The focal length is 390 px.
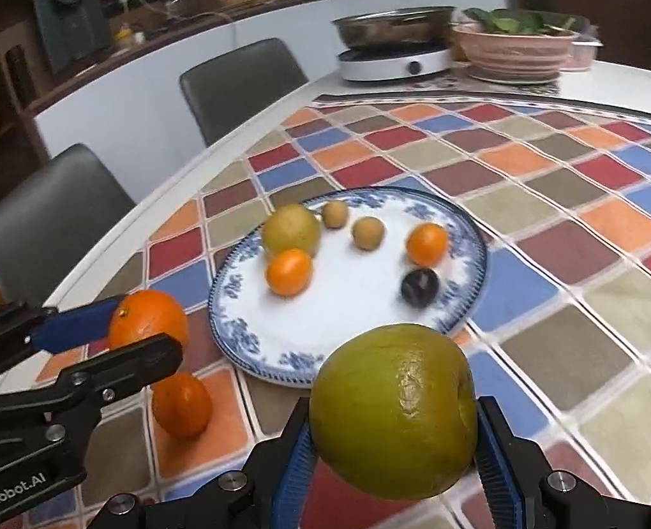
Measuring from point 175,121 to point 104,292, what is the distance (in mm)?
922

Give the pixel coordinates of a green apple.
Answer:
(393,411)

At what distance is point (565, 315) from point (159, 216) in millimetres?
484

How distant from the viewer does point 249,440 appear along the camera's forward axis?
21.6 cm

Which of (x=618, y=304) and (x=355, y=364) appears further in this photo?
(x=618, y=304)

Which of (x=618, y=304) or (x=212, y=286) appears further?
(x=212, y=286)

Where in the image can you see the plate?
[351, 327]

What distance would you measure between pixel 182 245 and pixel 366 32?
571 mm

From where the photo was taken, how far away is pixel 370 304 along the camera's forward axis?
0.273 metres

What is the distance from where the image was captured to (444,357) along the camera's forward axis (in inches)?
3.76

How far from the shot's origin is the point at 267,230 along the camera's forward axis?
1.027ft

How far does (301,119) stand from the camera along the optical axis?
66.1cm

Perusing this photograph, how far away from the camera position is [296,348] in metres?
0.253

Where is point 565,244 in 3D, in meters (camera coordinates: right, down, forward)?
(0.190, -0.019, 0.273)

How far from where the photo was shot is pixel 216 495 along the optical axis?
70 mm

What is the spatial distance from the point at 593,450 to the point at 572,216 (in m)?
0.219

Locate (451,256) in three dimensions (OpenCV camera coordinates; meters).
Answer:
(0.093, -0.006, 0.281)

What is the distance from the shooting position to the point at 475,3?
4.722 feet

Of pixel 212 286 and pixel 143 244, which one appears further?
pixel 143 244
